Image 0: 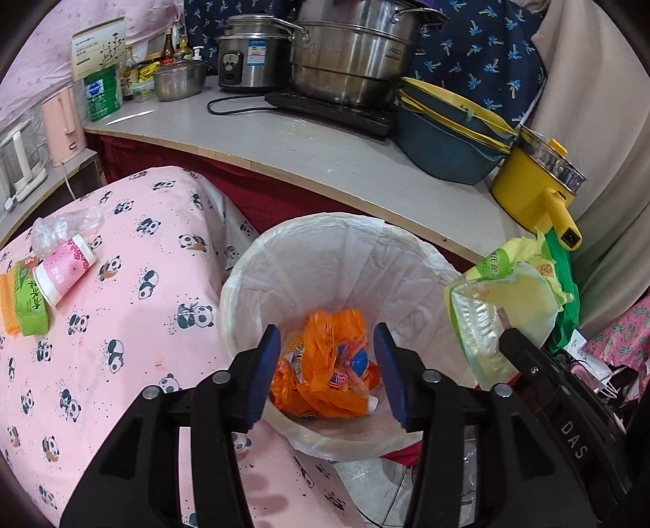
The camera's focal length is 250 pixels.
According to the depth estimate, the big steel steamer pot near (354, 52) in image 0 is 34.0 centimeters from the camera.
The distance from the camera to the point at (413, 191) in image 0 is 33.7 centimeters.
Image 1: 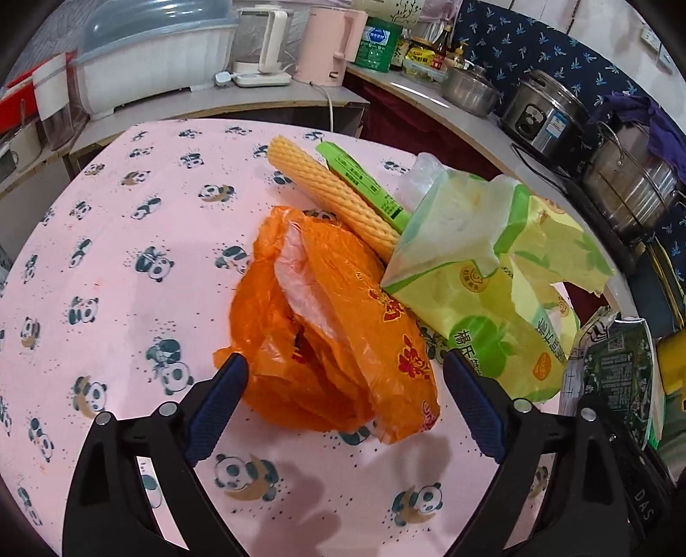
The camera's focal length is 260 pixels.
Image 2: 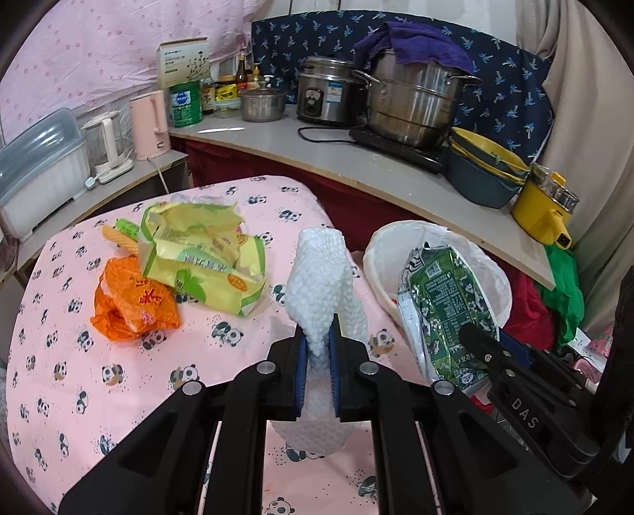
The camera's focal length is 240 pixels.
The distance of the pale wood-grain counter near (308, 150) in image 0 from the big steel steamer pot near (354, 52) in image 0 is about 23.0 centimeters.
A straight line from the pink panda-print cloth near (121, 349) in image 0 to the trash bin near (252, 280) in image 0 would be 15.1 centimeters long.
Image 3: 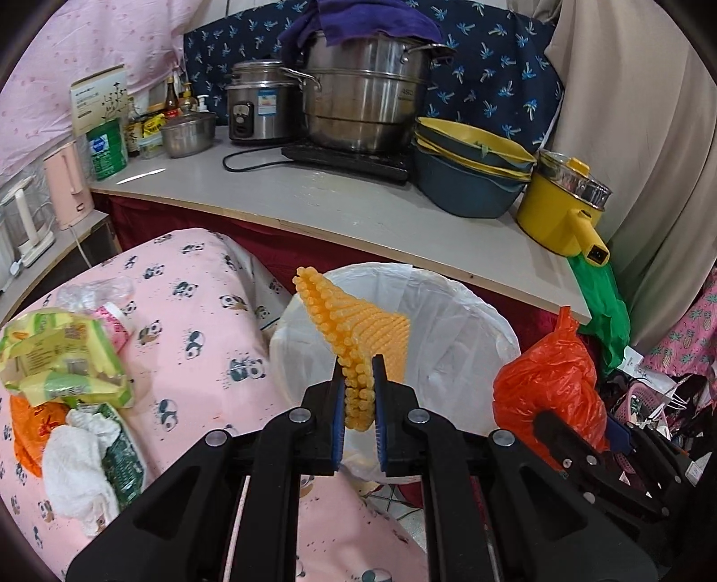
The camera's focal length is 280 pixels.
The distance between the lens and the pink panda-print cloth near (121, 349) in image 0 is 16.0 centimeters.
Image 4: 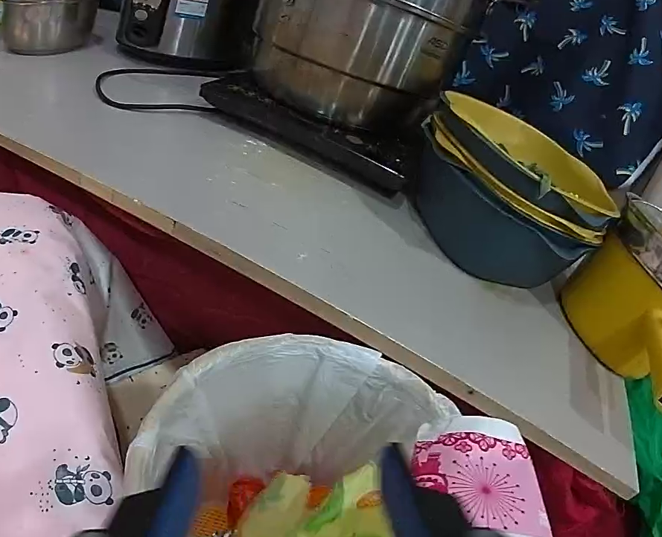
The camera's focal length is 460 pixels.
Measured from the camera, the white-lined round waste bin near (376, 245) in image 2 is 36.4 centimeters away.
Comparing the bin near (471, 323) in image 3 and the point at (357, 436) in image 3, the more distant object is the bin near (471, 323) in image 3.
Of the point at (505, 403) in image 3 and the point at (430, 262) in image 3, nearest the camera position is the point at (505, 403) in image 3.
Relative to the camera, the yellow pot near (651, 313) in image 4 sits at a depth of 39.7 centimeters.
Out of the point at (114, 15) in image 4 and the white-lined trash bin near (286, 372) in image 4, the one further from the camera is the point at (114, 15) in image 4.
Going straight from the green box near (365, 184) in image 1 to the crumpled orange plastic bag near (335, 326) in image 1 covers 10.7 centimeters.
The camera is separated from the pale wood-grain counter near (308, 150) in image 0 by 36.4 centimeters.
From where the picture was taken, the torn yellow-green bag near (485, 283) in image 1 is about 13.9 centimeters away.
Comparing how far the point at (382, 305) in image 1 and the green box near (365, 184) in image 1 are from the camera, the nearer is the point at (382, 305) in image 1.
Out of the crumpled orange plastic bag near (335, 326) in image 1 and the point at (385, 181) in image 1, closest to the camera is the crumpled orange plastic bag near (335, 326) in image 1.
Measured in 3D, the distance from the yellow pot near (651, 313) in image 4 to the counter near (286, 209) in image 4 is 39.5 centimeters.
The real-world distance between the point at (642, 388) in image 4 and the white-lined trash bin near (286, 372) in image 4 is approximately 53.0 centimeters.
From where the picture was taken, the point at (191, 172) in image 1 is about 23.0 centimeters away.
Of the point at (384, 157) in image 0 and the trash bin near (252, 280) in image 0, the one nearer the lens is the trash bin near (252, 280) in image 0.
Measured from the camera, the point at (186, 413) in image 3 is 19.5 centimeters away.
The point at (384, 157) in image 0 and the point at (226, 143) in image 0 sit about 26.9 centimeters from each other.
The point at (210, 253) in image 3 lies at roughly 35.1 centimeters from the camera.
